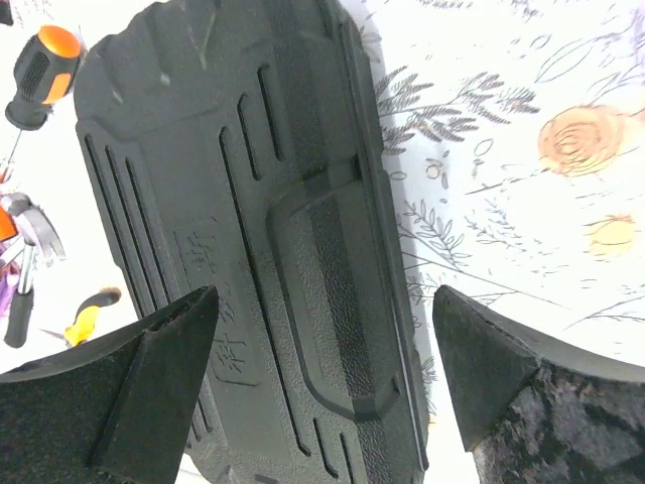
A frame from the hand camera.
1. If I poke the hammer at (36, 237) on its right side, will it slide toward the centre of the photo?
No.
2. Bucketing x into two bins where bin 0 is the left half, which does the hammer at (36, 237) fall in, column 0 or column 1?
Column 0.
